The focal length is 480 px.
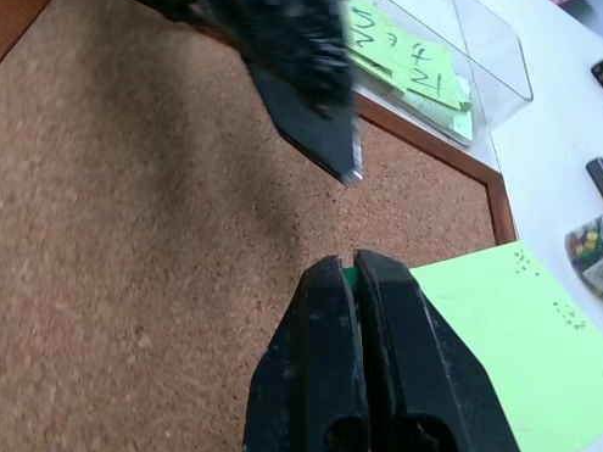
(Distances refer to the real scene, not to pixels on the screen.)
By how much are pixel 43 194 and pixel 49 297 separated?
0.035 metres

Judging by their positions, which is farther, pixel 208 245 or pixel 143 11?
pixel 143 11

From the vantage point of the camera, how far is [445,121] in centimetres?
31.9

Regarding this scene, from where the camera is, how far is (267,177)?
210 millimetres

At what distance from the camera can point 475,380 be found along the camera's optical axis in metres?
0.065

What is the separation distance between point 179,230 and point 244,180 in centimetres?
4.1

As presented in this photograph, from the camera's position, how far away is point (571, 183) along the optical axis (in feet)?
1.339

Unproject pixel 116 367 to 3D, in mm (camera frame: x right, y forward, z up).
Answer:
(-54, 140, -41)

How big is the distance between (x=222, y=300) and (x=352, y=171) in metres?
0.065

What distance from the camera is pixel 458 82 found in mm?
303

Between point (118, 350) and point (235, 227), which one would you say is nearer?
point (118, 350)

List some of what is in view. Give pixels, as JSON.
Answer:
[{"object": "green note", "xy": [528, 352]}]

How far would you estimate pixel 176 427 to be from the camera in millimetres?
141

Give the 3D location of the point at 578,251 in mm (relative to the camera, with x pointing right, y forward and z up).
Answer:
(198, 339, -18)

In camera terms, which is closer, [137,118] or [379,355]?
[379,355]

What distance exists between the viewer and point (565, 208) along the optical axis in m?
0.378

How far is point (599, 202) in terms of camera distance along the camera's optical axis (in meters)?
0.417

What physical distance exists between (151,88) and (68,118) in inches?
1.58
